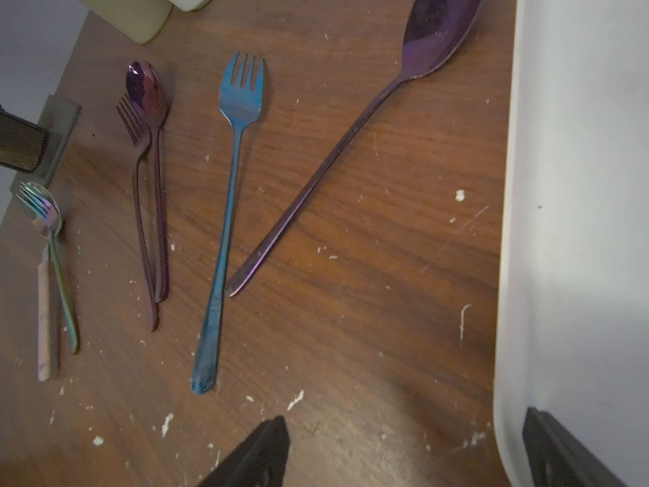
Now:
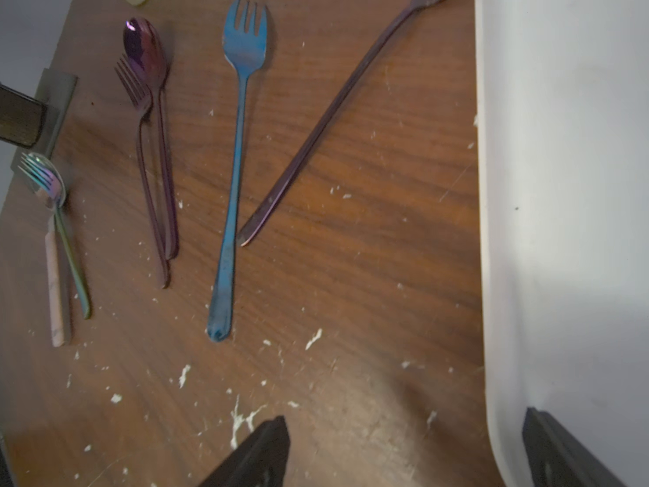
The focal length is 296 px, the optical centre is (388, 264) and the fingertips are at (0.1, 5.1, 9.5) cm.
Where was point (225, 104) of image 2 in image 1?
[220, 151]
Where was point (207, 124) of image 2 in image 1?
[202, 169]
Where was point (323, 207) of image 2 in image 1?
[310, 265]
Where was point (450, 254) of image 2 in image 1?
[431, 327]
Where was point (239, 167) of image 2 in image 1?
[231, 218]
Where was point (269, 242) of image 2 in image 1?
[256, 295]
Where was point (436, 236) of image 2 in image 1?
[418, 308]
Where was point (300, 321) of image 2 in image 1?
[283, 380]
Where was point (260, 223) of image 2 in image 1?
[248, 275]
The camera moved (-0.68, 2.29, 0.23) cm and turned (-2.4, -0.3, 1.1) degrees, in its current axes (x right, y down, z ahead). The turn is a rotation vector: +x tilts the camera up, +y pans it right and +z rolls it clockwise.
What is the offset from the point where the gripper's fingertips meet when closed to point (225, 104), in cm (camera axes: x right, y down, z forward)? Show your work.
Match in image 1: (220, 151)
Lens distortion: small, but non-square pixels can throw off triangulation
Depth by eye ~ 21.6 cm
Right of the camera ~ -11.9 cm
Down from the camera ~ -10.9 cm
Offset = (right, down, depth) - fingertips = (-11.9, -10.9, 21.6) - (0.1, 5.1, 9.5) = (-12.0, -16.0, 12.1) cm
Between the fingers? no
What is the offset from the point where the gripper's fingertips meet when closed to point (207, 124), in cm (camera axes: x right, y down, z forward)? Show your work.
Match in image 1: (202, 169)
Lens distortion: small, but non-square pixels can throw off triangulation
Depth by eye ~ 22.4 cm
Right of the camera ~ -13.8 cm
Down from the camera ~ -9.9 cm
Offset = (right, down, depth) - fingertips = (-13.8, -9.9, 22.4) - (0.1, 5.1, 9.5) = (-13.9, -15.0, 12.9) cm
Between the fingers? no
